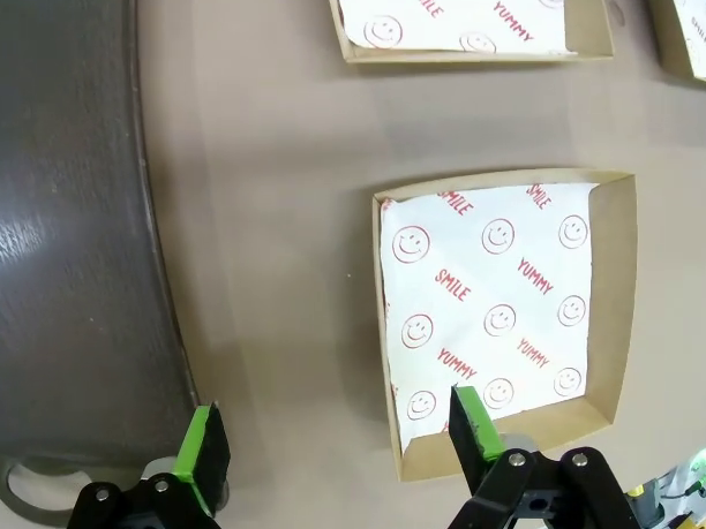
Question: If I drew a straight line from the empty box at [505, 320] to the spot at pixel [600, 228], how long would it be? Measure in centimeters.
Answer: about 7.3 centimeters

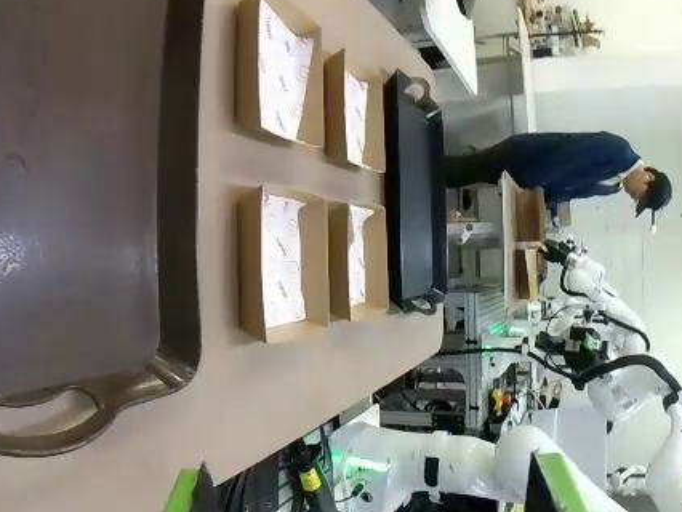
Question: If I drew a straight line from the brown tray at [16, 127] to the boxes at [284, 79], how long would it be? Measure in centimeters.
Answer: about 34.0 centimeters

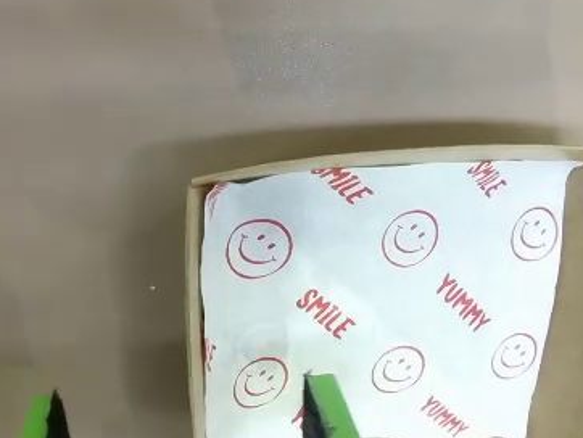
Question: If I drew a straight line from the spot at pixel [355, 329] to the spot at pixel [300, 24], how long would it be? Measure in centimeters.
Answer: about 9.1 centimeters

